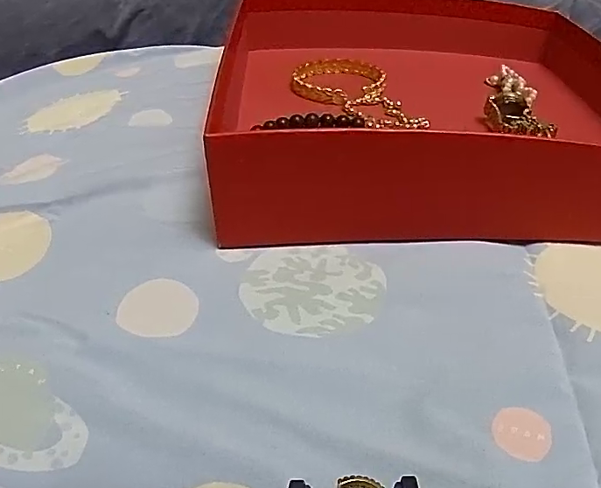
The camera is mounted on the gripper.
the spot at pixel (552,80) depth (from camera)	372 millimeters
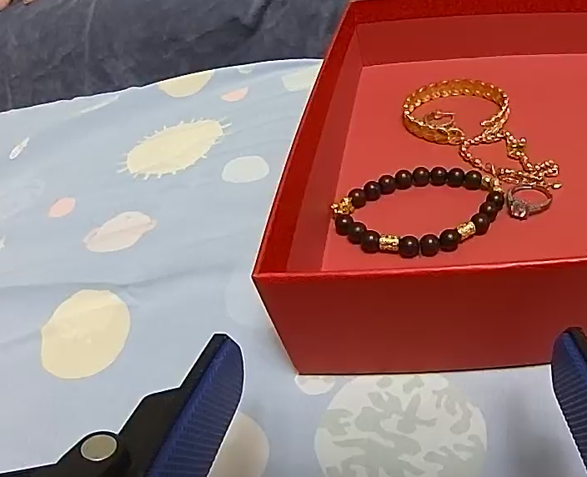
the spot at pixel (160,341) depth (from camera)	198 millimeters
